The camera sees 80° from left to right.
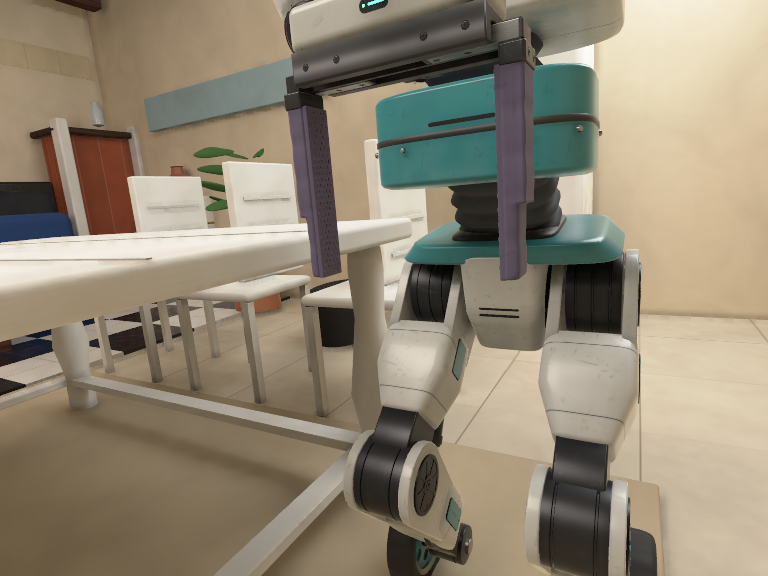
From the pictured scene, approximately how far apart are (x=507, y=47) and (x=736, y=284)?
9.467 feet

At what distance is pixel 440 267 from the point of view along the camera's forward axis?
2.609ft

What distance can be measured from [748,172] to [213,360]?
2.981 meters

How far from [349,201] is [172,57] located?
2245mm

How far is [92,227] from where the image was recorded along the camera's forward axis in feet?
14.121

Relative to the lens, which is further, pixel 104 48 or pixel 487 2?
pixel 104 48

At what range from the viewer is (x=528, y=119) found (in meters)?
0.253

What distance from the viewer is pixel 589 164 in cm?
51.8

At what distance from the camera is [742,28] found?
2.237 meters

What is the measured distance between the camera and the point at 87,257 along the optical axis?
64.7 centimetres

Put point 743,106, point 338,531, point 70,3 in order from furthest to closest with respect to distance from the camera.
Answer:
point 70,3, point 743,106, point 338,531

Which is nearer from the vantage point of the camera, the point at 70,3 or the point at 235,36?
the point at 235,36

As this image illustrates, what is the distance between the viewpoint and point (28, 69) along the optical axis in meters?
4.128

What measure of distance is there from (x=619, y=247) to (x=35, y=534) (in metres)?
1.491

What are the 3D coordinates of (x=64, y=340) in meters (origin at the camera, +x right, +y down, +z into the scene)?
(-1.290, 0.212, 1.834)

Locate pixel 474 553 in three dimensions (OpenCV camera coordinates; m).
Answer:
(0.196, 0.576, 0.985)

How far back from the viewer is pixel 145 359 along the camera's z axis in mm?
2592

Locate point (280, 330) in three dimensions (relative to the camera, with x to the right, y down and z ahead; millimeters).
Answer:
(-679, 279, 2979)

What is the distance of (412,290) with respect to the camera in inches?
31.82

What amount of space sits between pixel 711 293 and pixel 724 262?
18.1cm

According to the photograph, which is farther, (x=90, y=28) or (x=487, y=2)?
(x=90, y=28)

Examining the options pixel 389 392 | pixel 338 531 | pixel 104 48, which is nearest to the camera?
pixel 389 392

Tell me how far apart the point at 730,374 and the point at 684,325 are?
2.275 feet
